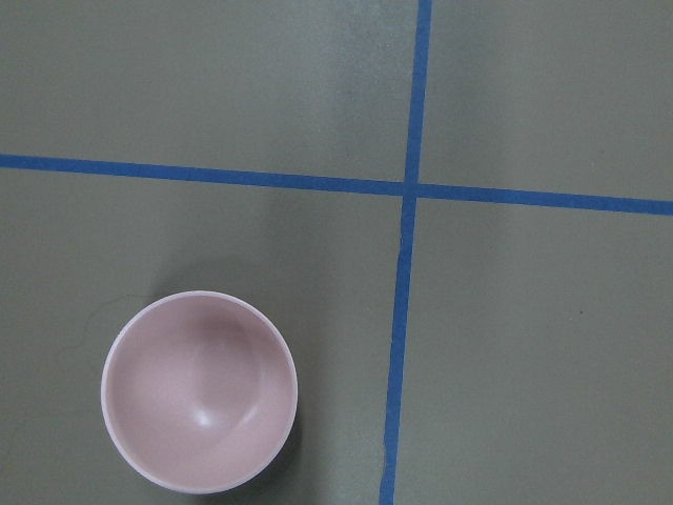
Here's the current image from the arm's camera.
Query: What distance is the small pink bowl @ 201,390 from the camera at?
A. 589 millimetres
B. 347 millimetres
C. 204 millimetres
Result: B
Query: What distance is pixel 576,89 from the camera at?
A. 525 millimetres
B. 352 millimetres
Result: B
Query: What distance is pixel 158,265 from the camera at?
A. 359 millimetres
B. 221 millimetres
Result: A
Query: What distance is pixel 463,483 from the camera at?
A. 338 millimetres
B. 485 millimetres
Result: A
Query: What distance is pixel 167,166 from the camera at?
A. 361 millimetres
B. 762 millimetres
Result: A
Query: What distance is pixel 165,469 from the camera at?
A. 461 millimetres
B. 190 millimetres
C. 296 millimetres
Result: C
